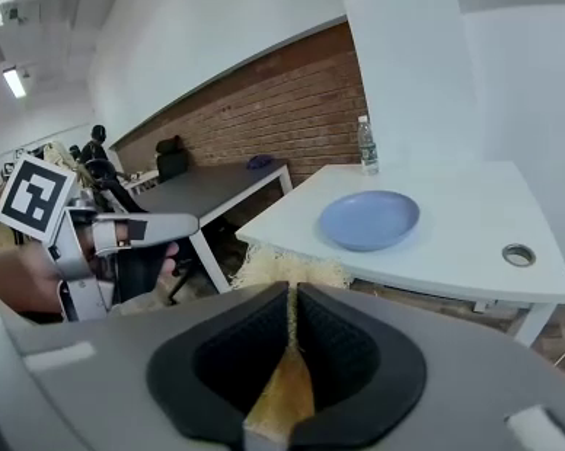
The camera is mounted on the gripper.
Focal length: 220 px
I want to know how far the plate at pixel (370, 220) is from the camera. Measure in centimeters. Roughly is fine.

I'd say 55 centimeters.

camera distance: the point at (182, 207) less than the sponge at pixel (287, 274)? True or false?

False

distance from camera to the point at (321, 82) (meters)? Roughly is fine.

About 0.97 meters.

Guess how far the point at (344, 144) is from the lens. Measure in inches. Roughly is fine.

That's 44 inches.

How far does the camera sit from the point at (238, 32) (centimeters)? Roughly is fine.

92 centimeters or so.

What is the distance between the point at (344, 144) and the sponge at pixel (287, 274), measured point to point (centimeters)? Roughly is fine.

My estimate is 113 centimeters.

